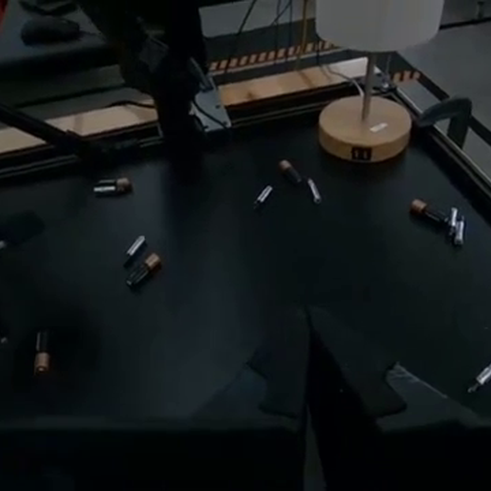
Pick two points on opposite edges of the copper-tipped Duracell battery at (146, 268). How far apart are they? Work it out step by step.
Physical span ≈ 4.9 cm
Opposite edges: (129, 286), (158, 257)
Span in the image = √((158 - 129)² + (286 - 257)²) = 41 px
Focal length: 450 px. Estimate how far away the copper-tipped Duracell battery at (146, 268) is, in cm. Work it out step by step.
Distance from the camera = focal length · physical span / span in the image = 450 · 4.9 / 41 = 53.8 cm
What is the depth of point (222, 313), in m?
0.498
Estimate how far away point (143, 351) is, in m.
0.472
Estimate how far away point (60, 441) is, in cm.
3.5
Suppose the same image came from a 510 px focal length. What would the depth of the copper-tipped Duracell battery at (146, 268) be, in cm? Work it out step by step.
Distance from the camera = focal length · physical span / span in the image = 510 · 4.9 / 41 = 61.0 cm
